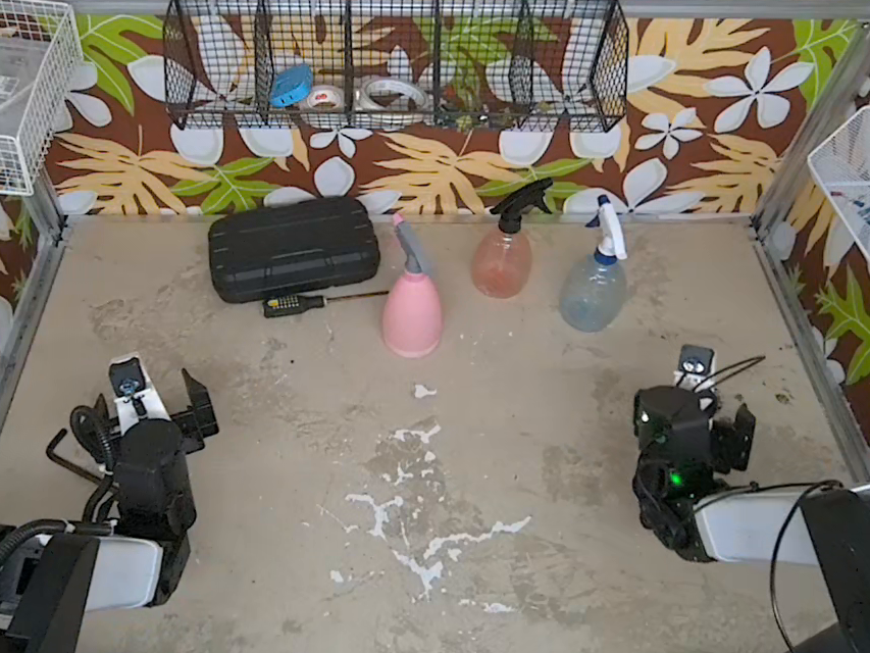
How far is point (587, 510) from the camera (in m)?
0.93
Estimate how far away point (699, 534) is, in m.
0.69
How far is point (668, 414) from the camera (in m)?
0.73
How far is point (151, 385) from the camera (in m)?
0.79
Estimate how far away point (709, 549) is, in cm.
67.9
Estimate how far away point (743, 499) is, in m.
0.66
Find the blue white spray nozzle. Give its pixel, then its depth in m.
(609, 223), 0.989 m
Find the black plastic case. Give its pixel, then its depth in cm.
(286, 248), 111.8 cm
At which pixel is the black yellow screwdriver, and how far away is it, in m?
(273, 305), 1.092 m
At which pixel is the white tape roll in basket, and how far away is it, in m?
(385, 93), 1.002 m
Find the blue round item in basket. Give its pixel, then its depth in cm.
(290, 86), 96.8 cm
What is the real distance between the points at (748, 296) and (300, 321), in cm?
68.5
